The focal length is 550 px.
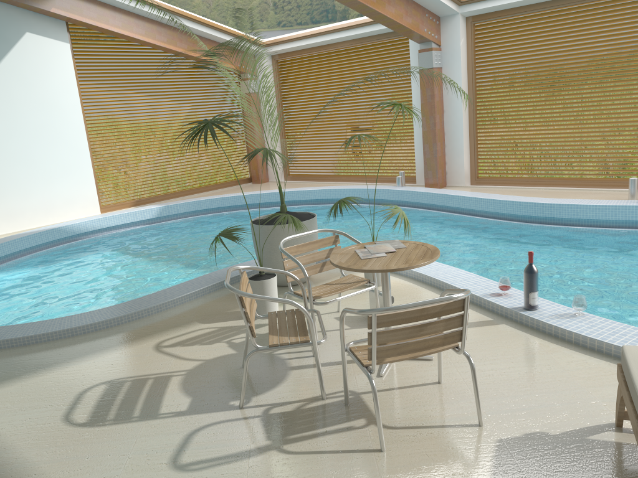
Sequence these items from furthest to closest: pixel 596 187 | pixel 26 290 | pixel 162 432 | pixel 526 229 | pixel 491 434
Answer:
1. pixel 596 187
2. pixel 526 229
3. pixel 26 290
4. pixel 162 432
5. pixel 491 434

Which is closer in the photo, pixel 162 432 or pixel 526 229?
pixel 162 432

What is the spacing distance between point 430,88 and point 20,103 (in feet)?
23.9

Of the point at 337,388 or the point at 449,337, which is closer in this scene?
the point at 449,337

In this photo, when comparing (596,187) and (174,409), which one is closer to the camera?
(174,409)

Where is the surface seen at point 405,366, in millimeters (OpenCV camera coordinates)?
(555, 819, 3554)

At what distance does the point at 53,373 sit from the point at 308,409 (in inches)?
78.1

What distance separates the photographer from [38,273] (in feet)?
25.9

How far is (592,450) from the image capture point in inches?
101

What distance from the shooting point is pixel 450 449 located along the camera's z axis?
8.76 ft

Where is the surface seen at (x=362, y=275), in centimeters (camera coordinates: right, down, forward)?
(44, 37, 554)

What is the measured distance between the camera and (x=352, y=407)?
3.12 meters

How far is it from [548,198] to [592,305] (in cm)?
351

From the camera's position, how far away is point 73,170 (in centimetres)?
1055

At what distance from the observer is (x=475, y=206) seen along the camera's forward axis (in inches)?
347

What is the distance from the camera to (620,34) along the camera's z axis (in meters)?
8.49

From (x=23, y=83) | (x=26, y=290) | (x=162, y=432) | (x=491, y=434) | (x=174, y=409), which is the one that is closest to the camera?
(x=491, y=434)

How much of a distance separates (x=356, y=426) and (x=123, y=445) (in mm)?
1249

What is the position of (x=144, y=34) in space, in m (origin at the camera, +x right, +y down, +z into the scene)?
(-3.48, -4.09, 11.05)

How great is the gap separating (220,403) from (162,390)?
471 millimetres

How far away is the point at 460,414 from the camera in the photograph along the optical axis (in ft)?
9.69

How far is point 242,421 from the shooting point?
3091 mm

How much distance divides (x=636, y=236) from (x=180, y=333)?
18.8 ft
